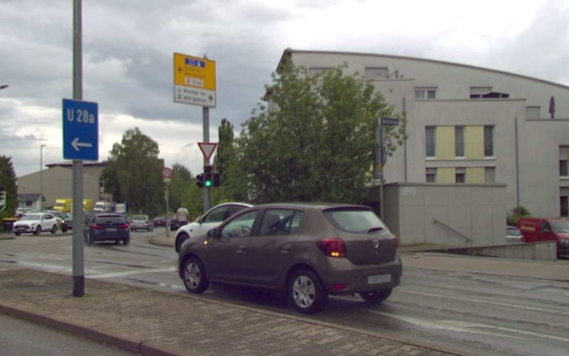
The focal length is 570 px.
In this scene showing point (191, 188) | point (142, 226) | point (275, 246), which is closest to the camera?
point (275, 246)

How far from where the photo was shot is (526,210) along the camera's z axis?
37.6 metres

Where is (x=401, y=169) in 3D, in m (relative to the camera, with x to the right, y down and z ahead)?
(7.76, -0.55, 39.10)

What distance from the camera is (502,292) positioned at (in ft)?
32.9

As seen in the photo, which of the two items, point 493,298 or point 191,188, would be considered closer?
point 493,298

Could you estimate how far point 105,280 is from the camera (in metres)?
11.2

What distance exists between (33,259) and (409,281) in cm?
1265

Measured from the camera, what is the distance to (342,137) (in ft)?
66.7

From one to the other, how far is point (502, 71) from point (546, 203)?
31.6 feet

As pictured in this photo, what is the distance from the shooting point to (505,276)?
12.2m

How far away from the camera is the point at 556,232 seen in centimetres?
2947

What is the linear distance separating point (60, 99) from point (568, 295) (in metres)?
8.41

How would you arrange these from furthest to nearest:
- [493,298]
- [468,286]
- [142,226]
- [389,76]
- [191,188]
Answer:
[142,226], [389,76], [191,188], [468,286], [493,298]

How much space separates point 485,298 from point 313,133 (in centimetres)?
1223

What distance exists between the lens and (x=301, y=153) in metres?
20.9

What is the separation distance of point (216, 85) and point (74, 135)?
552 inches

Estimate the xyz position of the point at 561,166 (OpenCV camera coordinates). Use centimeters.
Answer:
(1873, -73, 4058)

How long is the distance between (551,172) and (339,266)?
37.4 meters

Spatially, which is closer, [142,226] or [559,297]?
[559,297]

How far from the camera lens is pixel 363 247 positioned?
23.4 ft

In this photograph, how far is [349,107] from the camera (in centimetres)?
2060

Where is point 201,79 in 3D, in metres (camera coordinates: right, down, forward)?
(-3.18, -3.62, 21.69)

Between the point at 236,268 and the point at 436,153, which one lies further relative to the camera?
the point at 436,153
